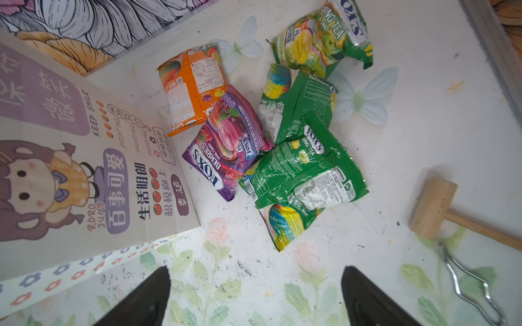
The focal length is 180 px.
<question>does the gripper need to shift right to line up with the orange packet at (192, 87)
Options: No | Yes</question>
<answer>No</answer>
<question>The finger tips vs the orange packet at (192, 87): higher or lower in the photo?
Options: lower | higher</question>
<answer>lower</answer>
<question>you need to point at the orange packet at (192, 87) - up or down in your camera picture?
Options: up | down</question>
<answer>up</answer>
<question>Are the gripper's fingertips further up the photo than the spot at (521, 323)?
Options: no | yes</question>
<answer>yes</answer>
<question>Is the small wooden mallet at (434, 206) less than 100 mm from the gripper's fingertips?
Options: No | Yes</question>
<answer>No</answer>
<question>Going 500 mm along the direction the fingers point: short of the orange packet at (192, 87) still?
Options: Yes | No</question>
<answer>No</answer>
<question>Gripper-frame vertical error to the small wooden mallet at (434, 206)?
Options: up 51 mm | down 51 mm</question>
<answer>down 51 mm</answer>
